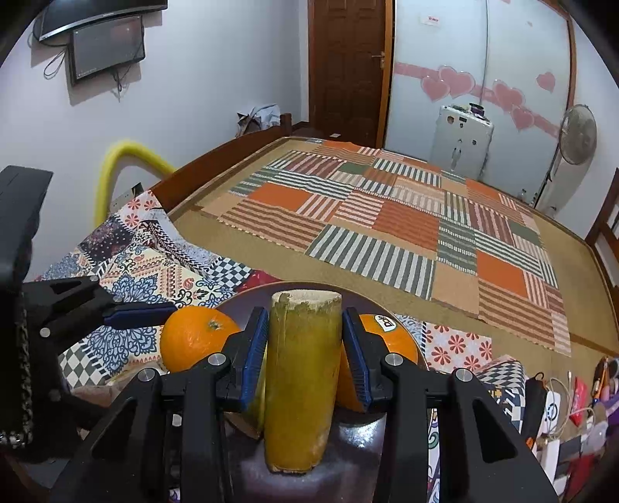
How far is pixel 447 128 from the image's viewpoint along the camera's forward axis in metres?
1.114

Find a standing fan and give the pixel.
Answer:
[577,136]

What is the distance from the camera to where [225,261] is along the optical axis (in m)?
0.526

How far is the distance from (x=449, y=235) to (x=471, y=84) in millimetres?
1473

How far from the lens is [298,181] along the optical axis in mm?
789

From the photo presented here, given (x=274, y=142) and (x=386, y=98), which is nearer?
(x=274, y=142)

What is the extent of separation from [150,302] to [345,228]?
487 millimetres

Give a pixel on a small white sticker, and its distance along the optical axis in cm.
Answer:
[385,322], 14.0 cm

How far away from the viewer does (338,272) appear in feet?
1.639

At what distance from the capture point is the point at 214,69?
1170 mm

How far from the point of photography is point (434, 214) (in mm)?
656

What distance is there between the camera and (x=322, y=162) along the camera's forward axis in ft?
2.980

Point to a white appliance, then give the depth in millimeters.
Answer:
[462, 141], 1093 millimeters

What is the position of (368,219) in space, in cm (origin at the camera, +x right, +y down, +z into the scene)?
(18.0, -10.1, 63.0)

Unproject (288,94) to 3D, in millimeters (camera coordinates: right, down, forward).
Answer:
(-147, -1669, 2049)

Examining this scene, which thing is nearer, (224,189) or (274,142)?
(224,189)

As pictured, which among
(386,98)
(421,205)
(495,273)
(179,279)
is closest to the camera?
(179,279)

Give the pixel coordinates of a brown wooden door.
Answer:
[348,66]

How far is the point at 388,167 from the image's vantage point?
88.5 centimetres

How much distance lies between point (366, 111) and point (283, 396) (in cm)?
259.0

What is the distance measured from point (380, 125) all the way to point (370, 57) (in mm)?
894
